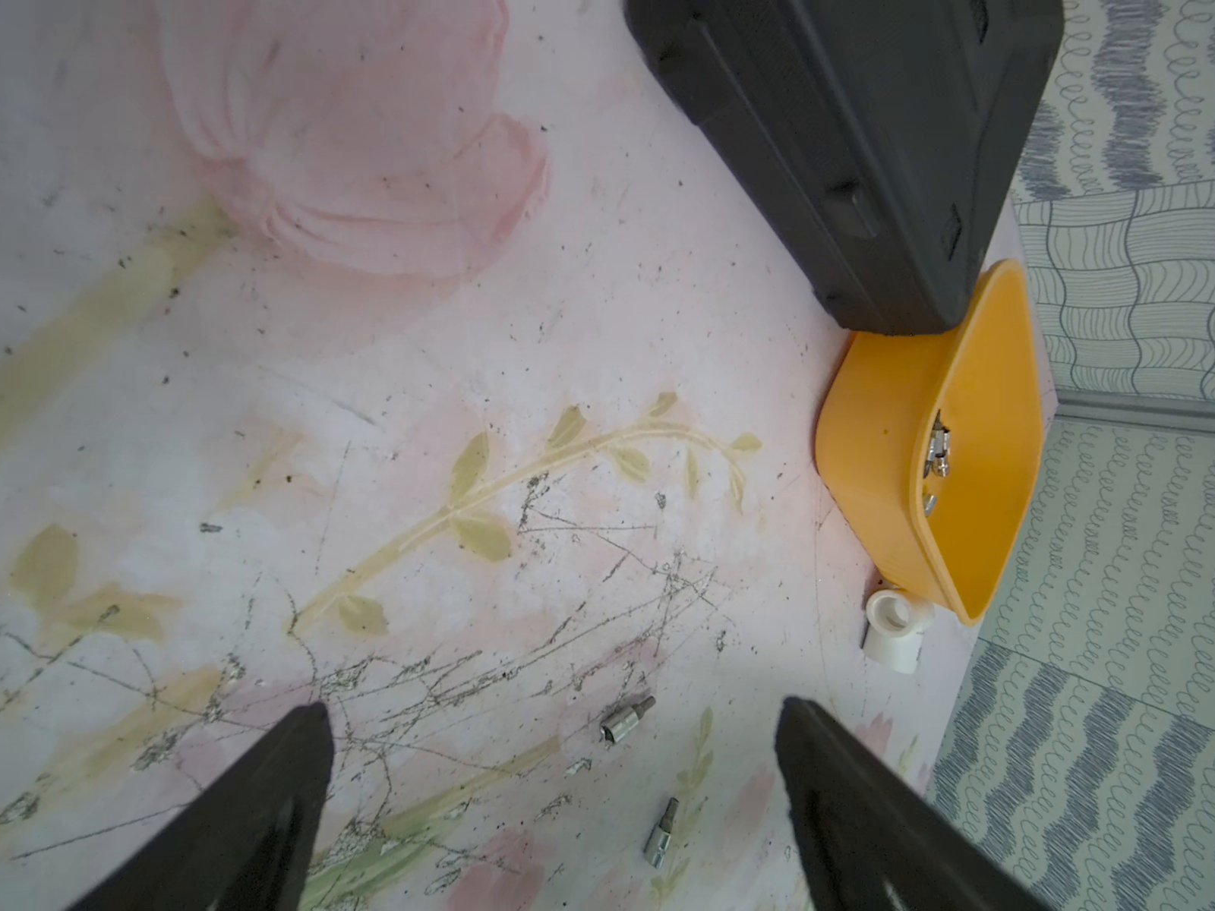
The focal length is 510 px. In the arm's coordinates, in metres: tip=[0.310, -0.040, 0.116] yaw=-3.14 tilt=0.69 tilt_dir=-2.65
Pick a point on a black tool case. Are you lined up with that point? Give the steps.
Black tool case: at (859, 105)
Going straight down, the gripper lands at: (383, 563)
Offset right in the picture: about 0.155 m
Offset up in the picture: about 0.147 m
Picture right, in the arm's axes = (cos(yaw), sin(yaw)) = (cos(-3.14), sin(-3.14)) = (-1.000, -0.002)
Picture up, in the arm's axes = (-sin(yaw), cos(yaw)) = (0.002, -1.000)
Move = offset right * picture right + offset up * picture up = 0.155 * (-1.000, -0.002) + 0.147 * (0.002, -1.000) = (-0.155, -0.147) m
Goal = tip + move = (0.310, -0.040) + (-0.155, -0.147) = (0.155, -0.187) m
Length of the move = sqrt((-0.155)^2 + (-0.147)^2) = 0.214 m
Lined up (within 0.02 m)? 0.214 >= 0.02, so no
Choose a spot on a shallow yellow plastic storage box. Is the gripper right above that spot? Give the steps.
Shallow yellow plastic storage box: at (885, 396)
Going straight down, the gripper lands at: (383, 563)
Offset right in the picture: about 0.269 m
Offset up in the picture: about 0.043 m
Picture right, in the arm's axes = (cos(yaw), sin(yaw)) = (cos(-3.14), sin(-3.14)) = (-1.000, -0.002)
Picture up, in the arm's axes = (-sin(yaw), cos(yaw)) = (0.002, -1.000)
Move = offset right * picture right + offset up * picture up = 0.269 * (-1.000, -0.002) + 0.043 * (0.002, -1.000) = (-0.269, -0.044) m
Goal = tip + move = (0.310, -0.040) + (-0.269, -0.044) = (0.041, -0.084) m
Length of the move = sqrt((-0.269)^2 + (-0.044)^2) = 0.273 m
Lined up (within 0.02 m)? 0.273 >= 0.02, so no
